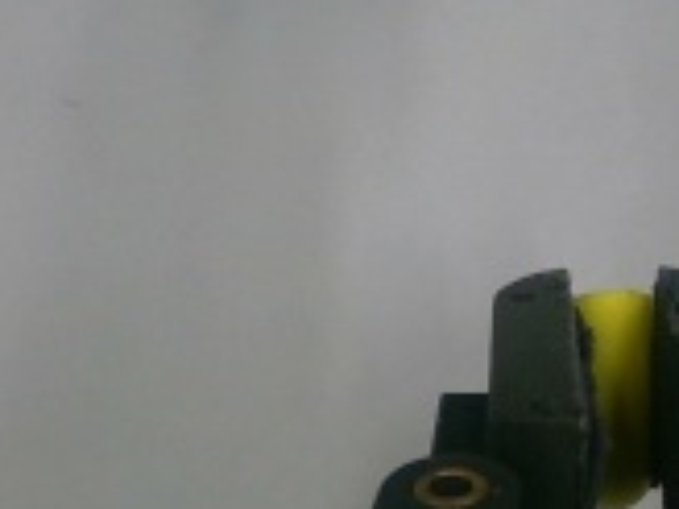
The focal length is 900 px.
The photo places pixel <391, 345> at a depth of 14.8 cm.
A straight line from pixel <192, 184> to pixel <494, 97> would be 5.5 cm long.
Along the camera's viewing axis, pixel <184, 308> is 15.6 cm out.
Measured from the camera, pixel <192, 184> is 16.5 cm away.
From the camera's viewpoint, the closer of pixel <130, 171> and pixel <676, 366> is pixel <676, 366>.
In the real scene, pixel <130, 97> and pixel <391, 345> are separated by 6.7 cm, point to point.
The estimated distance from pixel <676, 366> to pixel <130, 171> is 11.3 cm.
